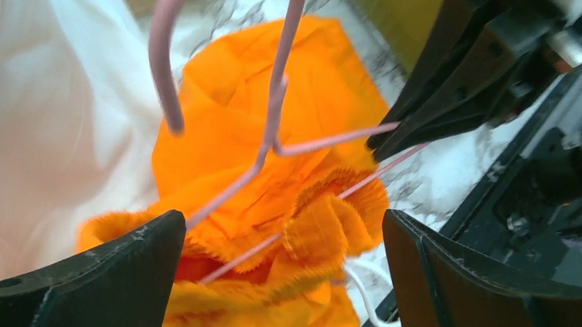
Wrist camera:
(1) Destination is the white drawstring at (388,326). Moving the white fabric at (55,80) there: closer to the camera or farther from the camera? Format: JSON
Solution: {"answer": "farther"}
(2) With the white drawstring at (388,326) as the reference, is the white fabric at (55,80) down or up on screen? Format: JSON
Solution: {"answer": "up"}
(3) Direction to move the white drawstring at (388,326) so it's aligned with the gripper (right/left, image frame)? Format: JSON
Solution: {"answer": "left"}
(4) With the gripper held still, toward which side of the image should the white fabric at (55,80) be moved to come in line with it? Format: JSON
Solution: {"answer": "right"}
